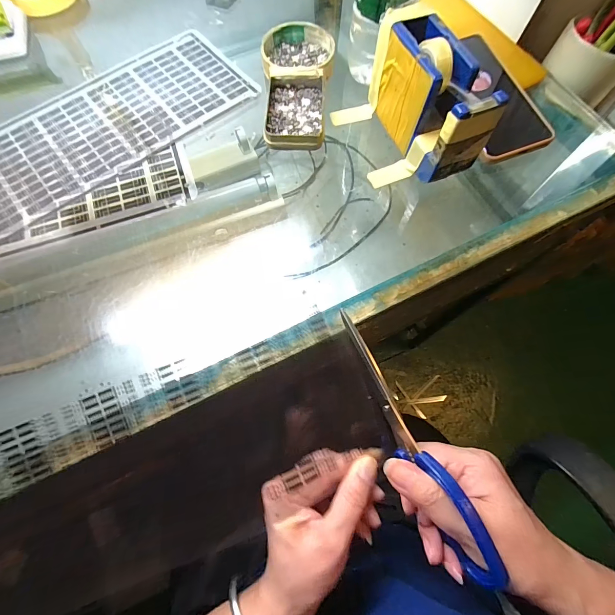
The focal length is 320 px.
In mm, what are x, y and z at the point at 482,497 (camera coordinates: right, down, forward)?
(108, 117, 196)

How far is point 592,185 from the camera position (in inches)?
12.66

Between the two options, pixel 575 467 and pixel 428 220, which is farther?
pixel 428 220

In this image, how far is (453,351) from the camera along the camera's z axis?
1.031 meters

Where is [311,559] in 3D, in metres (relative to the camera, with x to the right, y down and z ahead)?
(0.002, 0.163, 0.204)

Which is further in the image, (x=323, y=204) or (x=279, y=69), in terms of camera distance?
(x=323, y=204)

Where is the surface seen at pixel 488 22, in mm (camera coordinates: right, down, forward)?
(223, -352, 391)

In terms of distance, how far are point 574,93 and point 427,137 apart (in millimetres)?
219

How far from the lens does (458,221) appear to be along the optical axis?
1.633 ft

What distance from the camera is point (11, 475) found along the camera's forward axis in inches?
8.86

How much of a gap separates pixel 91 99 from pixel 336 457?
0.451 m

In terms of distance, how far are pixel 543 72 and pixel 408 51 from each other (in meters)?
0.218

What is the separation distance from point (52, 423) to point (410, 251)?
455 millimetres

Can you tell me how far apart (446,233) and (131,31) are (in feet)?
2.064

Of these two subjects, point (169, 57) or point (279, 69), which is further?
point (169, 57)

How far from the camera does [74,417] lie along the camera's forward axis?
23.2 centimetres

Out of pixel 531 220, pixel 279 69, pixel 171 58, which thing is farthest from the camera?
pixel 171 58

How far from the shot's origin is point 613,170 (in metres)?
0.331

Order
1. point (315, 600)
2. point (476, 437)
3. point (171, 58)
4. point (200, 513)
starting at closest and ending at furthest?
point (315, 600), point (171, 58), point (200, 513), point (476, 437)

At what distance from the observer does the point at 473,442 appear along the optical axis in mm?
957

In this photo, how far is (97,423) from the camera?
23.1 centimetres

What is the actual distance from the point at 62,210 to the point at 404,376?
94.3 centimetres

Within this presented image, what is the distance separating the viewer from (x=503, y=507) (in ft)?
0.624
